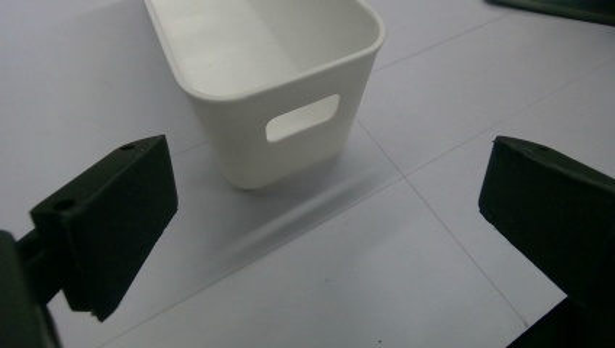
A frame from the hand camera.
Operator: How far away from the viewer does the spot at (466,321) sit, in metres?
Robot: Around 0.17 m
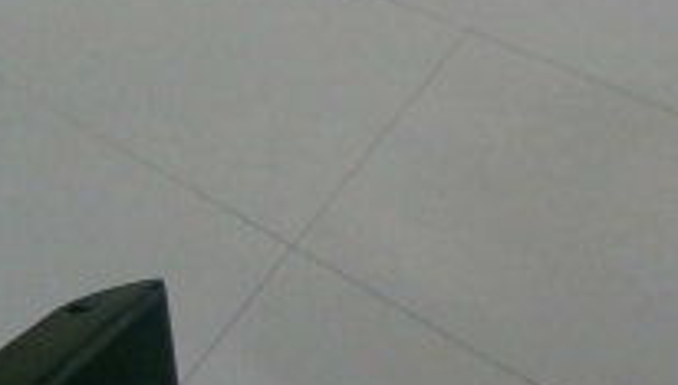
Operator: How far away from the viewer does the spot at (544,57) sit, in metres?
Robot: Around 0.22 m
